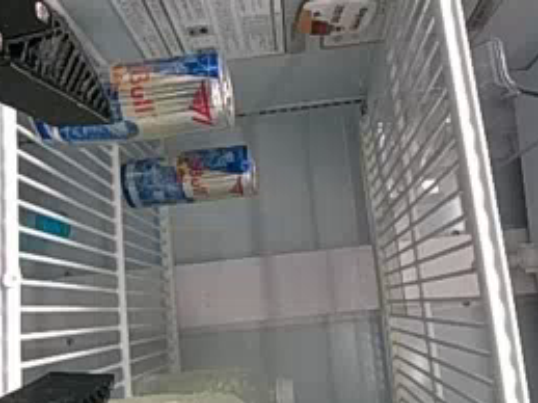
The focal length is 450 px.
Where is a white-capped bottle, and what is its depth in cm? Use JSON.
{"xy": [262, 391], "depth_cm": 44.6}
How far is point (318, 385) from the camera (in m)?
0.584
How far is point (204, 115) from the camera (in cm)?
30.4
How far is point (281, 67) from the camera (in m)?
0.497
